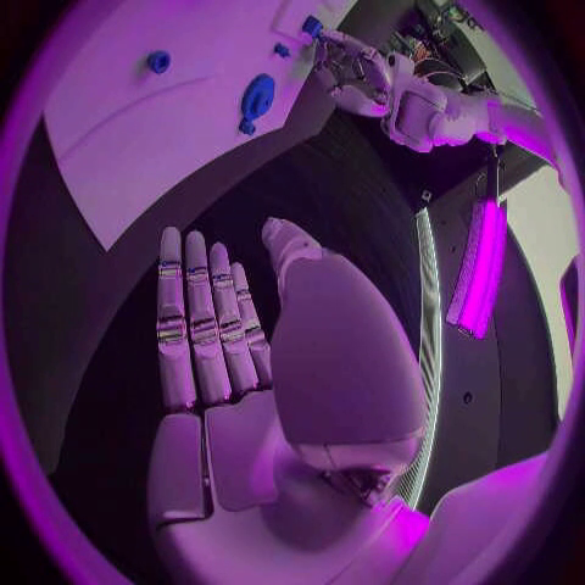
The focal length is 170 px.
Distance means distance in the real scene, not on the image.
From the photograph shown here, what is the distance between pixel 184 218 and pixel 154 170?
14.4 cm

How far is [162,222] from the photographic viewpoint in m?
0.206

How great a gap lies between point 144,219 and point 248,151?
23.8 cm

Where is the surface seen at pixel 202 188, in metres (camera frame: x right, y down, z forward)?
(-0.151, -0.149, 0.252)

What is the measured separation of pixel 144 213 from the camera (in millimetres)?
157

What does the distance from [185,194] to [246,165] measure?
17.6cm

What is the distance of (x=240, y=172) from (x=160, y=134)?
0.259 metres

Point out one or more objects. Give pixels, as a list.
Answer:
- knob (257, 99)
- task board (145, 135)

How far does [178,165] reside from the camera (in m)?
0.157

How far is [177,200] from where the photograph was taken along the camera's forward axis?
0.208 metres

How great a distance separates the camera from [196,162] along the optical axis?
0.607ft

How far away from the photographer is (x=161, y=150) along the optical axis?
0.386 ft

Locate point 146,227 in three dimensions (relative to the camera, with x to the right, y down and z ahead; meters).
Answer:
(-0.197, -0.073, 0.176)

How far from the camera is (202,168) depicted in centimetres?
21.5

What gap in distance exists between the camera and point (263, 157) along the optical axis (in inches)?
15.24
